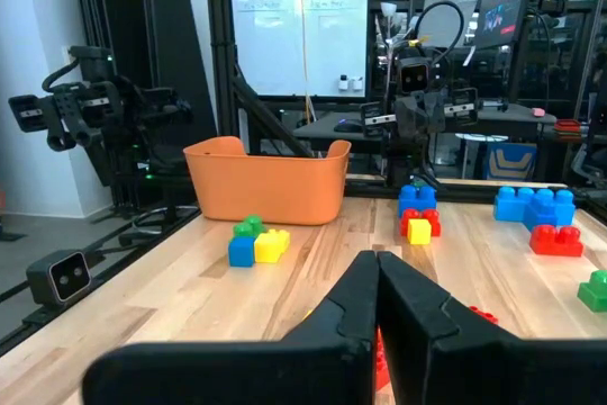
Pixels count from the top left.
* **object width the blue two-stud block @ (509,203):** 5.3 cm
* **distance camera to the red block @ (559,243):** 52.5 cm
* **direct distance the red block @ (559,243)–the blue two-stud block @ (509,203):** 14.0 cm
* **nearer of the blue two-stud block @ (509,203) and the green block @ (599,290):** The green block
